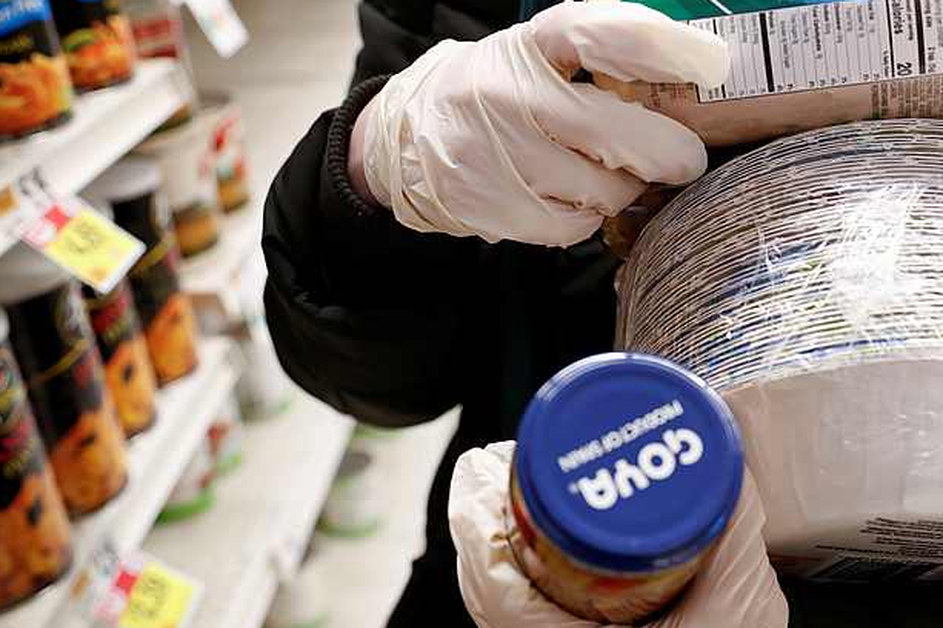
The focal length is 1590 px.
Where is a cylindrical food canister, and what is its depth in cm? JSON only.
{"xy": [863, 11], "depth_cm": 57.3}
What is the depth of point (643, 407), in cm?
49.3
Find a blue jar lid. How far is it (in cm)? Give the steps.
Position in the image: (628, 464)
Endpoints: (520, 420), (733, 507)
Apparent span = sqrt((733 - 520)^2 + (507 - 420)^2) = 230 px
Real span: about 7.0 cm
Distance = focal length * real span / apparent span = 1590 * 7.0 / 230 = 48.4 cm
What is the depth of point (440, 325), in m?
0.723
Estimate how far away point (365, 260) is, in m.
0.701
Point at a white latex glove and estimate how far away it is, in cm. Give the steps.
Position in the image: (534, 125)
Endpoints: (356, 177), (725, 66)
Apparent span = sqrt((725 - 356)^2 + (177 - 66)^2) = 385 px
Real span: about 14.9 cm
Distance = focal length * real span / apparent span = 1590 * 14.9 / 385 = 61.5 cm
